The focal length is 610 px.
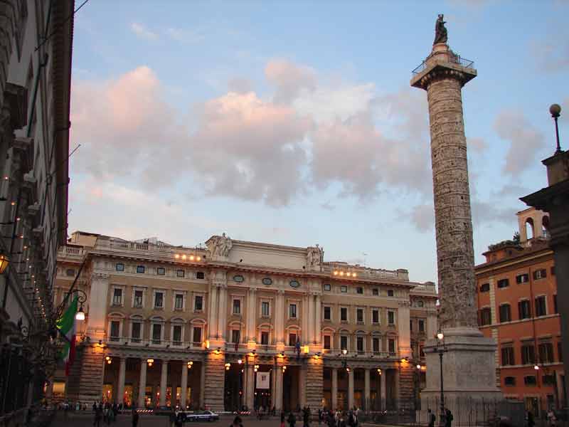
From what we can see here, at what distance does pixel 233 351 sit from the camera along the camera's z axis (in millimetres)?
56281

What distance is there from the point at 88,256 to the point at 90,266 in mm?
1545

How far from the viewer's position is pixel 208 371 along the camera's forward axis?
179ft

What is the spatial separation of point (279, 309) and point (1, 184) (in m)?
49.7

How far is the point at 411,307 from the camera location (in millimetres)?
68000

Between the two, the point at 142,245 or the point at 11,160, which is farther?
the point at 142,245

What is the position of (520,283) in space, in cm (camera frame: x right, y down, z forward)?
(1676, 498, 4344)

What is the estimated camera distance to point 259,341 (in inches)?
2291

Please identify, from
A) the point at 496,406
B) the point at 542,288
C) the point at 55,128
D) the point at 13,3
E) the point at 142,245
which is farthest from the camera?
the point at 142,245

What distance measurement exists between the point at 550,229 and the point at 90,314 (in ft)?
146

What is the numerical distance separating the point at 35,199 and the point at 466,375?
2074 cm

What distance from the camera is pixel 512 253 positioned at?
4781 cm

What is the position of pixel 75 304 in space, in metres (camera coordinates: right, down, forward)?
(-7.53, 3.28, 21.95)

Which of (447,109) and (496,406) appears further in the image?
(447,109)

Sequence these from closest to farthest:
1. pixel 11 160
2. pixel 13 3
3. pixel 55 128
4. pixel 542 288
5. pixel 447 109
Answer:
pixel 13 3, pixel 11 160, pixel 55 128, pixel 447 109, pixel 542 288

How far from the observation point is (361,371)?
206 feet

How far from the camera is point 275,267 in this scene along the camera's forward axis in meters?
60.1

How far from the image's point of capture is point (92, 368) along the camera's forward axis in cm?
5109

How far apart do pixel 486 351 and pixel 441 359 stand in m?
3.03

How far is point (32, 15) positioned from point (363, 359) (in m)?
54.0

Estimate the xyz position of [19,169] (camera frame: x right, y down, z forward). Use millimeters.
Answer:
(-5559, -918, 12820)

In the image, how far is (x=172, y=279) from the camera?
5653 centimetres

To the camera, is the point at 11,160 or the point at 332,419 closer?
the point at 11,160
